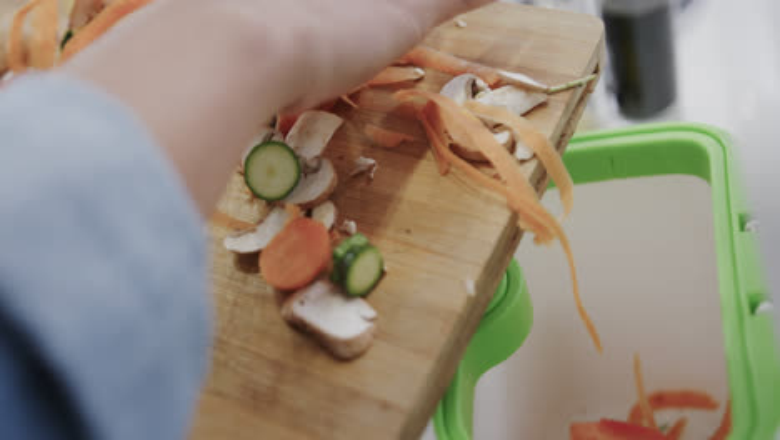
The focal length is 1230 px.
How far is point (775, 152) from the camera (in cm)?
73.9
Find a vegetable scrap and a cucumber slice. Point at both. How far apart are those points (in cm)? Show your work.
Vegetable scrap: at (505, 167), depth: about 63.2 cm
Cucumber slice: at (357, 265), depth: about 58.7 cm
Gap across the image: about 9.0 cm
Depth gap = 63.2 - 58.7 = 4.5 cm
Distance = sqrt(gap across the image^2 + depth gap^2) = sqrt(9.0^2 + 4.5^2) = 10.1 cm
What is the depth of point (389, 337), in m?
0.579
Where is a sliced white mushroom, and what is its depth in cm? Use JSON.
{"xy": [332, 319], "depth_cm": 58.0}
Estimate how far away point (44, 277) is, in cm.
40.2
